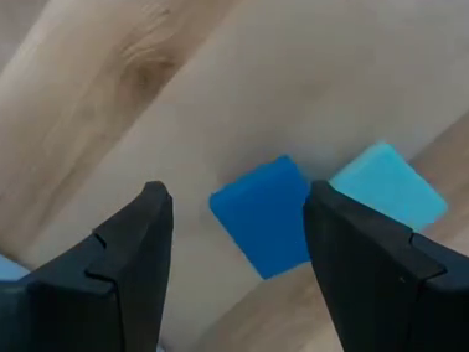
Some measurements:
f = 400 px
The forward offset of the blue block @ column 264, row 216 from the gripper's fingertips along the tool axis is 0.022 m.
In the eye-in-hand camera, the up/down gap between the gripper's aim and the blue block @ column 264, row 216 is 0.017 m down.
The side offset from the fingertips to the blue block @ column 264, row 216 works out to 0.012 m right.
